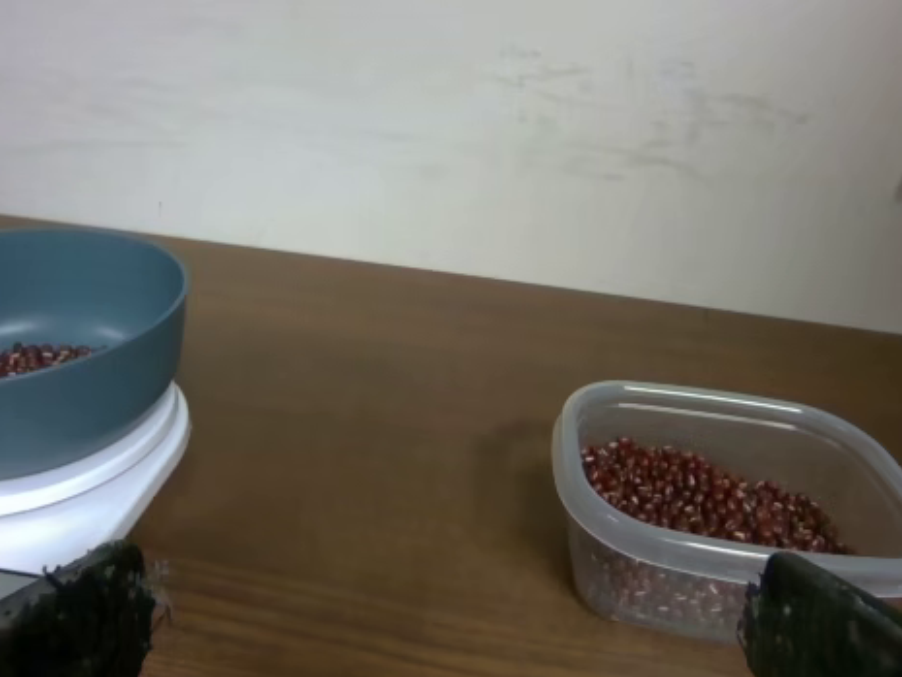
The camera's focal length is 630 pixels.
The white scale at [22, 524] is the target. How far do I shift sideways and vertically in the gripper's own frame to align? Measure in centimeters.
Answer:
left 19.5 centimeters, down 11.6 centimeters
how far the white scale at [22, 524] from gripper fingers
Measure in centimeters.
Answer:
27.0 centimeters
